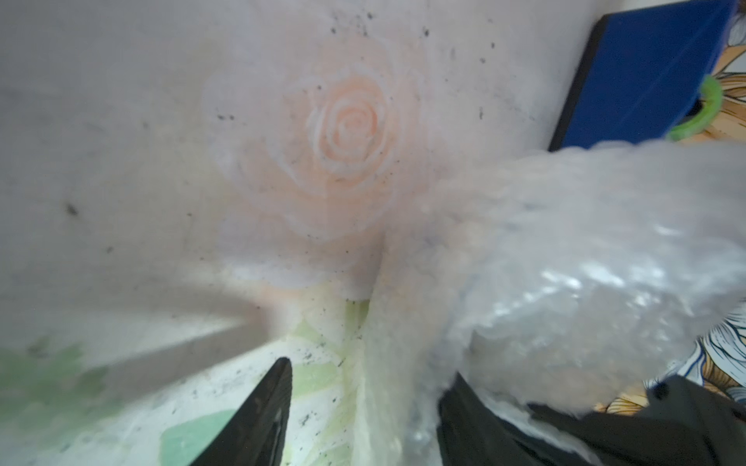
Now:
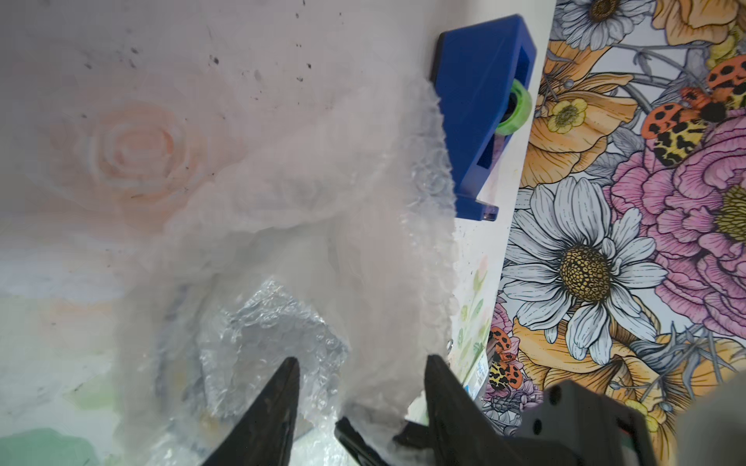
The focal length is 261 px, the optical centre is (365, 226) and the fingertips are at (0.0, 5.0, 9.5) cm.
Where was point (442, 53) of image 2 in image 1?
[601, 39]
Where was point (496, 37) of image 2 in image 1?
[702, 10]
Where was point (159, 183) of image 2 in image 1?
[358, 167]
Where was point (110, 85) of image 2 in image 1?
[344, 54]
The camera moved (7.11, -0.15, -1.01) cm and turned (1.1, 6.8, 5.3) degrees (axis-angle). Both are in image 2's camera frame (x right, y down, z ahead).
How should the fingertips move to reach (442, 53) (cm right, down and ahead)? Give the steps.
Same point in image 1: (601, 39)
Lens distortion: small
Corrected for the turn = (601, 39) rotated by (-1.1, -6.8, -5.3) degrees = (532, 45)
Disparity in x = 532 - 442 = 90 px
Pixels from centre = 532 - 365 = 167 px
Depth = (focal length * move right - pixels from centre * move ahead) / disparity = (261 * 7.11 - 167 * (-1.01)) / 90 = (1855.71 - (-168.67)) / 90 = 2024.38 / 90 = 22.5 cm
Right of the camera ~ 6.7 cm
Down from the camera ~ -14.0 cm
From the fingertips = (right, down, depth) - fingertips = (6.7, -14.0, 22.5) - (0.0, 5.0, 9.5) = (6.7, -19.0, 13.0) cm
Between the fingers? no
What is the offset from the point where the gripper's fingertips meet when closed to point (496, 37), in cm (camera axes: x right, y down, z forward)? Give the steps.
Same point in image 1: (702, 10)
Lens distortion: small
Corrected for the turn = (702, 10) rotated by (-1.1, -6.8, -5.3) degrees = (609, 19)
Disparity in x = 609 - 496 = 113 px
Pixels from centre = 609 - 365 = 244 px
Depth = (focal length * move right - pixels from centre * move ahead) / disparity = (261 * 7.11 - 244 * (-1.01)) / 113 = (1855.71 - (-246.44)) / 113 = 2102.15 / 113 = 18.6 cm
Right of the camera ~ 9.3 cm
Down from the camera ~ -12.6 cm
From the fingertips = (right, down, depth) - fingertips = (9.3, -12.6, 18.6) - (0.0, 5.0, 9.5) = (9.3, -17.6, 9.1) cm
Between the fingers? no
